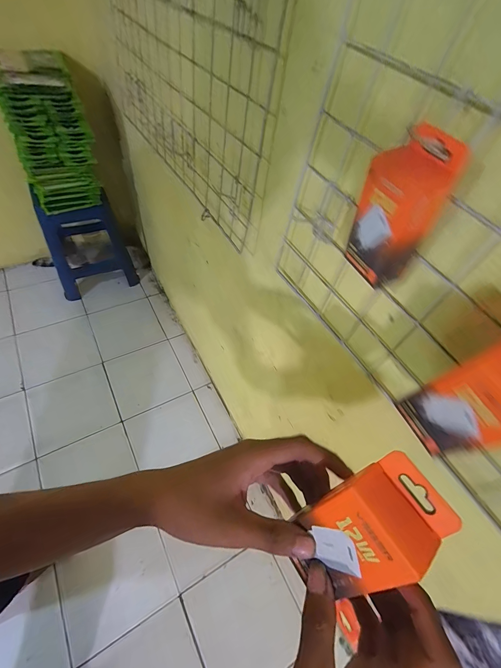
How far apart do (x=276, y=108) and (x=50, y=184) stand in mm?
1097

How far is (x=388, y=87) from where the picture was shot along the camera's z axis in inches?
10.43

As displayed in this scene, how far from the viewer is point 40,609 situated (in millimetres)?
842

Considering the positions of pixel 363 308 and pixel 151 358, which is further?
pixel 151 358

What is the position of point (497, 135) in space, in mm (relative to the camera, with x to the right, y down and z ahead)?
(178, -143, 213)

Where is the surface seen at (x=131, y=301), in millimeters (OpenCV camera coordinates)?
(-614, -166, 1526)

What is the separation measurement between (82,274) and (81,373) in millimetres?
522

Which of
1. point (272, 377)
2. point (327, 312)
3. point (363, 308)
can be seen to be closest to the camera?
point (363, 308)

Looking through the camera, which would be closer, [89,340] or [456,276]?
[456,276]

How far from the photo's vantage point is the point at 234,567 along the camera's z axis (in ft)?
3.127

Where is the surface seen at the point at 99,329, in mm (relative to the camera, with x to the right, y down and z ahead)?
(-726, -20, 1419)

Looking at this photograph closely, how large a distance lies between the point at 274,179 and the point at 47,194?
1.102m

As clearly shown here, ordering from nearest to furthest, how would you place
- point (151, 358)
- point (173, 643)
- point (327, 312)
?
1. point (327, 312)
2. point (173, 643)
3. point (151, 358)

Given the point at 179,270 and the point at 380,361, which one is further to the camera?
the point at 179,270

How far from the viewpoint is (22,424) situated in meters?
1.221

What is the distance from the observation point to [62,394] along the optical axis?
4.128 ft

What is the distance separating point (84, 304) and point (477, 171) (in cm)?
159.7

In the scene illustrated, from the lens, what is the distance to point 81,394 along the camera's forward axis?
128.5 centimetres

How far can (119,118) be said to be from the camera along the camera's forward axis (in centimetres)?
111.2

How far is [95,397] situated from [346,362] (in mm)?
1191

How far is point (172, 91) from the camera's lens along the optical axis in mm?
585

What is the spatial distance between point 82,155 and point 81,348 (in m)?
0.788

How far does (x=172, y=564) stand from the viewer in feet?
3.108
